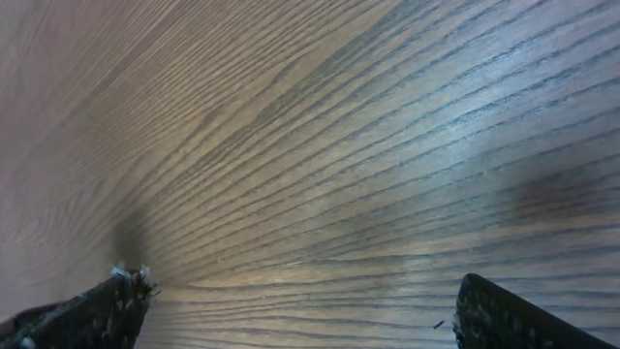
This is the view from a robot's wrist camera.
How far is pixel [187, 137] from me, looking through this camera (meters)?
Somewhere near 0.246 m.
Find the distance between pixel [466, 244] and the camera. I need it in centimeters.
About 14.5 cm.
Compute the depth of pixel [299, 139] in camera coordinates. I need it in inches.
Depth: 7.5 in.
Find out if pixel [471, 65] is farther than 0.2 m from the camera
no
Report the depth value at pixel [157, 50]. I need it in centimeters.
26.2 cm, roughly.
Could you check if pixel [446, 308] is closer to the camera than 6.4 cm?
no
